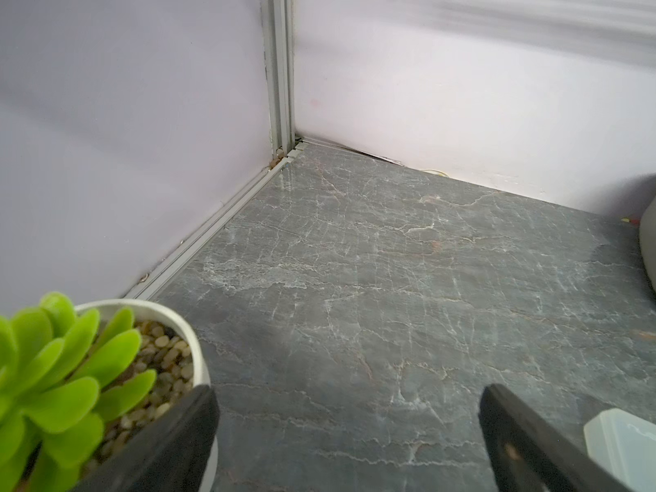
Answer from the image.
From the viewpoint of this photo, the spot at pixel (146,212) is 28 centimetres away.
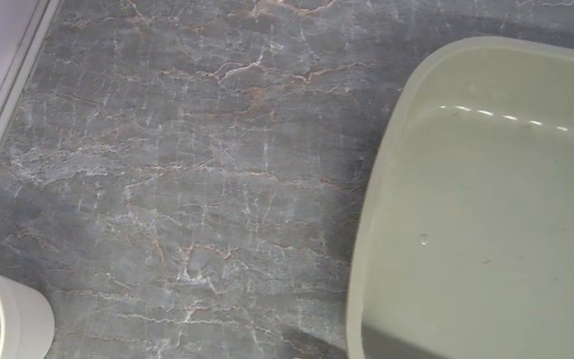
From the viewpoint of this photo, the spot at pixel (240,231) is 31 centimetres away.
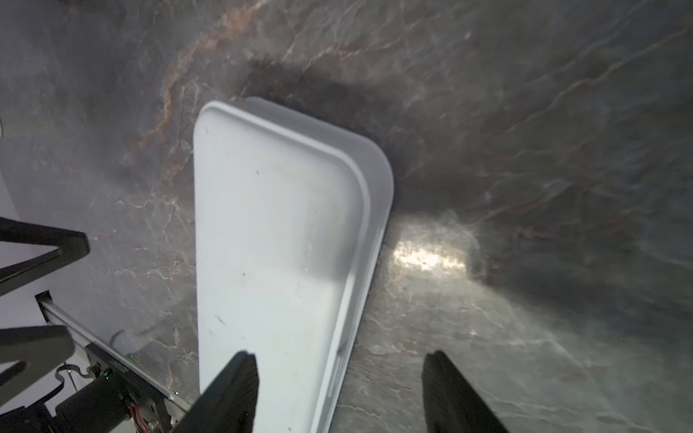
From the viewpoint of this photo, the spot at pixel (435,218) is 12 centimetres away.
